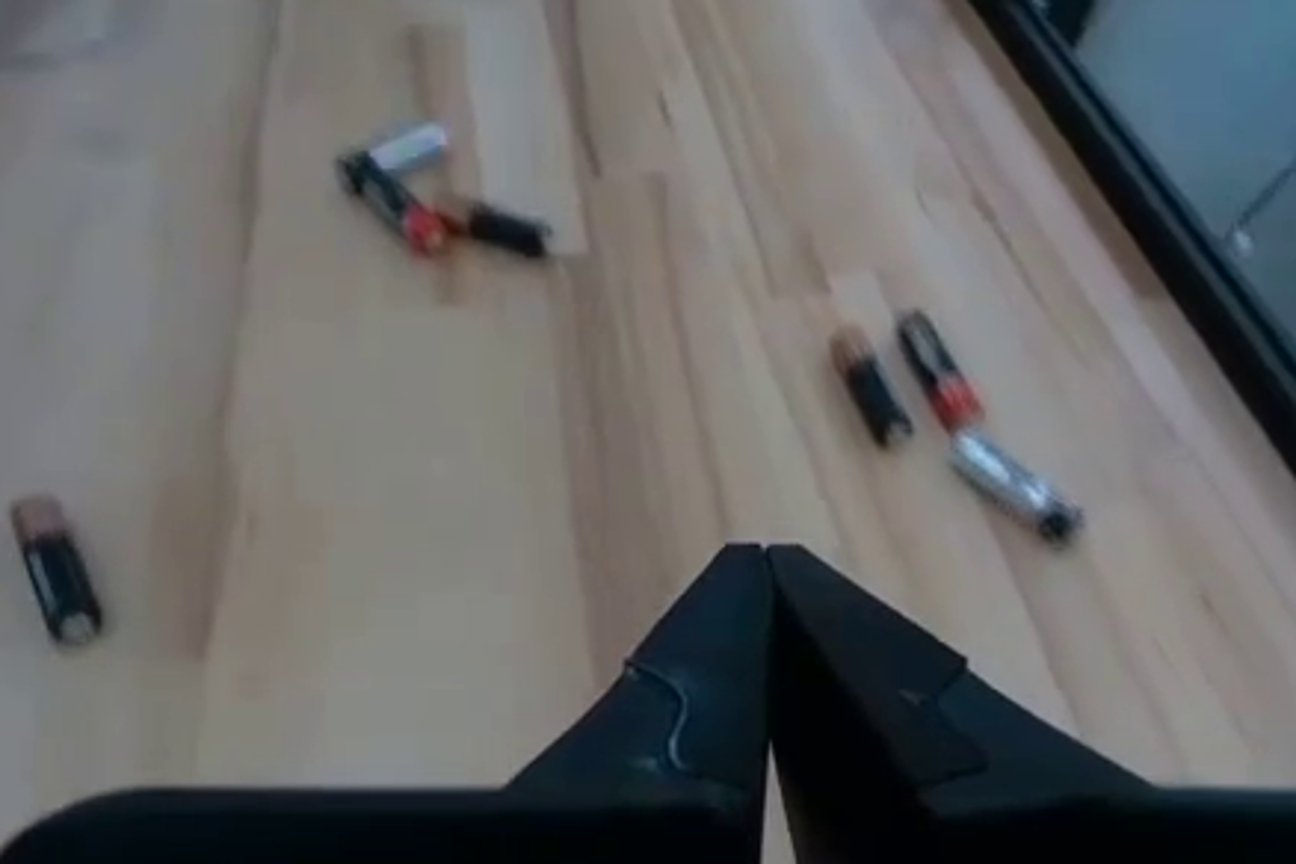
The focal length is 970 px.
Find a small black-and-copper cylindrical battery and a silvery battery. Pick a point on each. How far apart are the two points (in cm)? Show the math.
Small black-and-copper cylindrical battery: at (51, 560), depth ≈ 27.7 cm
Silvery battery: at (992, 471), depth ≈ 33.6 cm
Difference across the image ≈ 29.3 cm
Depth difference = 33.6 - 27.7 = 5.9 cm
Total distance = √(difference across the image² + depth difference²) = √(29.3² + 5.9²) = 29.9 cm
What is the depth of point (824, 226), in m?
0.424
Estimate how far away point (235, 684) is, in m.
0.273
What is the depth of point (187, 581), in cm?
29.1
